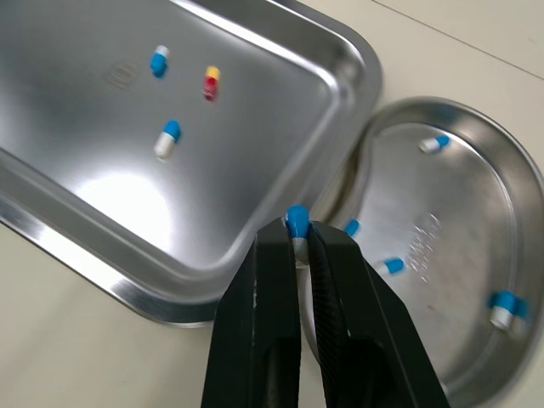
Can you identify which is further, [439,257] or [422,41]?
[422,41]

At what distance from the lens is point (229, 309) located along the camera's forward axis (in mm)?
66

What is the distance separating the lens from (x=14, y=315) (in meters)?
0.156

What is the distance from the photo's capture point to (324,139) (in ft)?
0.665

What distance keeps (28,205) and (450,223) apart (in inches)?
9.07

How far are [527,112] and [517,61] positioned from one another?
0.164 ft

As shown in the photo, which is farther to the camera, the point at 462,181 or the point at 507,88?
the point at 507,88

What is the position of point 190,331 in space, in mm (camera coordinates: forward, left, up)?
(159, 39, -60)

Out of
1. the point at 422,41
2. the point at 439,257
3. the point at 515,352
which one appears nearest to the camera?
the point at 515,352

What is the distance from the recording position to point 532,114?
0.233m

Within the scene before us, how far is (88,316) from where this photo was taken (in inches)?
6.22

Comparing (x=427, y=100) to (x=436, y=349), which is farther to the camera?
(x=427, y=100)

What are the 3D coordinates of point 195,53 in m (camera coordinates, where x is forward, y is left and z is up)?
(0.227, 0.052, 0.107)

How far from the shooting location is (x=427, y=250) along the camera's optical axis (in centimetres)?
18.7

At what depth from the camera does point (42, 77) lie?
20.7cm

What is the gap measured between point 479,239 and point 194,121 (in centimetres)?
18.6

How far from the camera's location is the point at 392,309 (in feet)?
0.219

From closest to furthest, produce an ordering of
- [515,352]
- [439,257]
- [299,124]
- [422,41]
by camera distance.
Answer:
[515,352]
[439,257]
[299,124]
[422,41]

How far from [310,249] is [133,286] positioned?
93 mm

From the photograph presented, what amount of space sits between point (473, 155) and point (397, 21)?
0.420ft

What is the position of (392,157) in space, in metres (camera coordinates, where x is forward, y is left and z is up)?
(0.199, -0.074, 0.030)

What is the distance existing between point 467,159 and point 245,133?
5.54 inches

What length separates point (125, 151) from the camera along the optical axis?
19.3 cm
